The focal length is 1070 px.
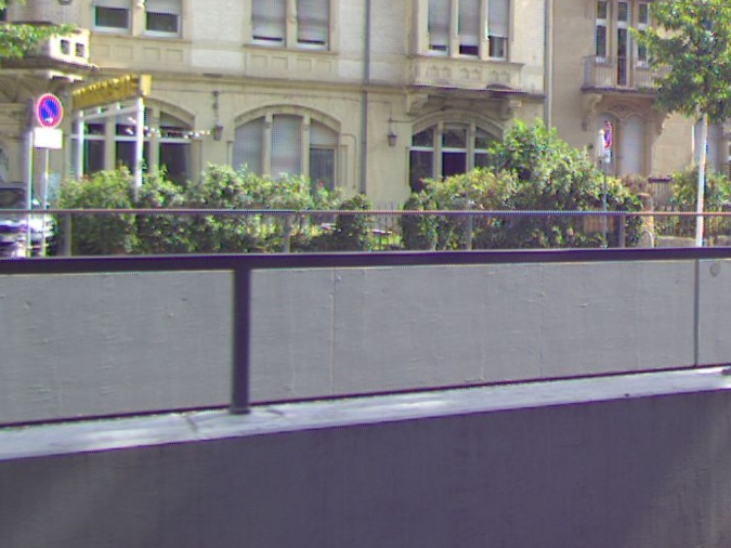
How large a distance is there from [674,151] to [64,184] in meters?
18.5

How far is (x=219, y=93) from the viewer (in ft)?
98.1

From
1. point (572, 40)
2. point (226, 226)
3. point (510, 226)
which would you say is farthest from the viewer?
point (572, 40)

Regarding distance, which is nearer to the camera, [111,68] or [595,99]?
[111,68]

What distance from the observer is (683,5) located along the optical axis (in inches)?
920

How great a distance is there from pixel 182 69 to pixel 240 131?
7.37ft

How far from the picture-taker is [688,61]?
22.5 meters

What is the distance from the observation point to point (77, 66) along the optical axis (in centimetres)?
2855

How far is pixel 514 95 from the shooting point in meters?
31.7

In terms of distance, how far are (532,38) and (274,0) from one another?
7771 millimetres

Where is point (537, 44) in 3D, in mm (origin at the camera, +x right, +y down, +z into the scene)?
(5242, -6809, 32565)

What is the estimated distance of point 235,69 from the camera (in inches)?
1176

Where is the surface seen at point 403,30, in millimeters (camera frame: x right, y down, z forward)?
(1058, -6766, 31094)

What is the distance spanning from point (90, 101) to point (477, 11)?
1089 cm

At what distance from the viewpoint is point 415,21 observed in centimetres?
3040

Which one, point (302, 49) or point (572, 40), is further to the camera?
point (572, 40)

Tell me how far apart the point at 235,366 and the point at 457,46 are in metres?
26.9

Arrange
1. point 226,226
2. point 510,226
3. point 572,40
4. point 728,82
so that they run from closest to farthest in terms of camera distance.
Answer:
point 728,82 < point 226,226 < point 510,226 < point 572,40

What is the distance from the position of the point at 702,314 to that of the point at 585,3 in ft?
72.6

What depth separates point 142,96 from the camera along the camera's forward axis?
29436 millimetres

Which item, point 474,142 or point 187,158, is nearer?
point 187,158

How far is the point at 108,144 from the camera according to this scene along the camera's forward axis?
29.5 metres

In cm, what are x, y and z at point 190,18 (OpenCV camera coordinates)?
(-449, -650, 2950)
